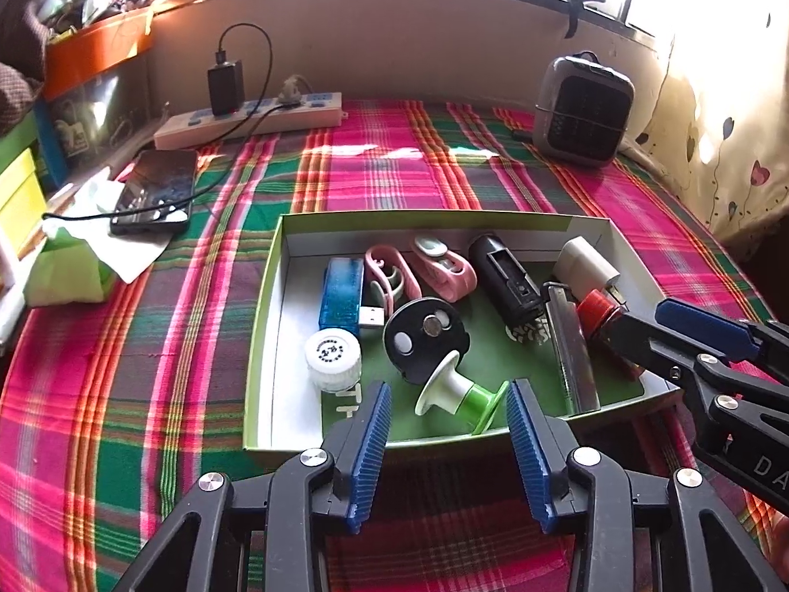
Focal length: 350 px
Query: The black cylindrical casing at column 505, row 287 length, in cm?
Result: ~6.4 cm.
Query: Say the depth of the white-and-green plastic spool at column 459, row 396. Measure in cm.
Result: ~14.8 cm.
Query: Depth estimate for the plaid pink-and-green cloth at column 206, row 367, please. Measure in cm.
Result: ~16.1 cm.
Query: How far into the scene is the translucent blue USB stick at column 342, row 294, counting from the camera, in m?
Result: ~0.188 m.
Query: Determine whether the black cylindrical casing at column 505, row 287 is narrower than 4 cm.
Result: Yes.
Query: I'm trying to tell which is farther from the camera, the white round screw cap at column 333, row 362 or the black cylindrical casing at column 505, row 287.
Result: The black cylindrical casing.
